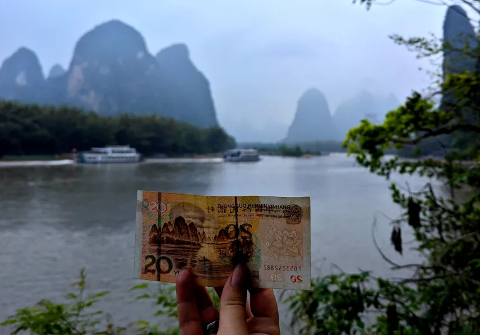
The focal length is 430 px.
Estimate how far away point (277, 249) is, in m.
0.358
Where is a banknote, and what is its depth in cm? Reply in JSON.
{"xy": [222, 238], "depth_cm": 35.9}
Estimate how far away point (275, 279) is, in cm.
35.0
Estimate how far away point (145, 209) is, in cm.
35.9
